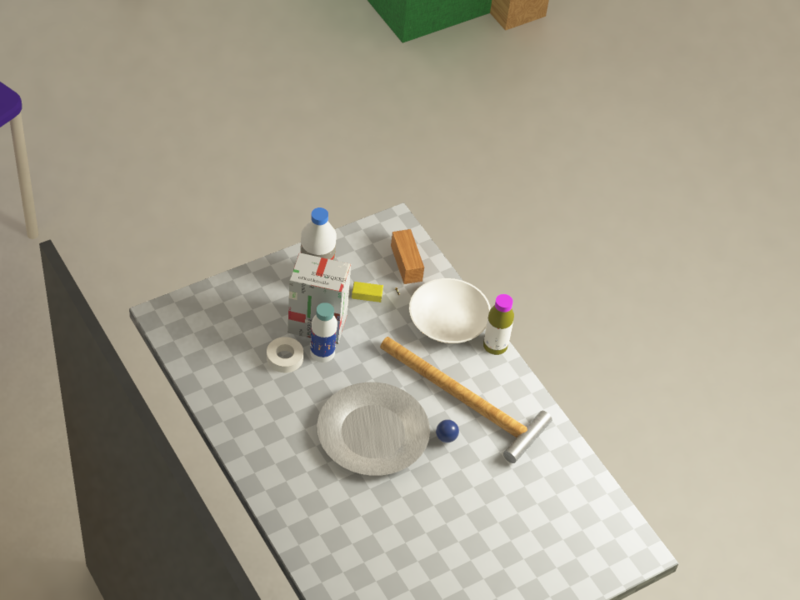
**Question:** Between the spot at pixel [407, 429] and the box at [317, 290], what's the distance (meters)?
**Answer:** 0.28 metres.

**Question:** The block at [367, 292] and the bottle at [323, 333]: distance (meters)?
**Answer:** 0.18 metres.

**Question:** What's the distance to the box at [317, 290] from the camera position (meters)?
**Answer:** 2.79 metres.

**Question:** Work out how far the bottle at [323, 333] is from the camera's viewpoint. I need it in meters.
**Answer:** 2.81 metres.

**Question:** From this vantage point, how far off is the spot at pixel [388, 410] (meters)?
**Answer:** 2.81 metres.

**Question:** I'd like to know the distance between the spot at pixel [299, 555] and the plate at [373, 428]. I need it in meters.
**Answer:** 0.28 metres.

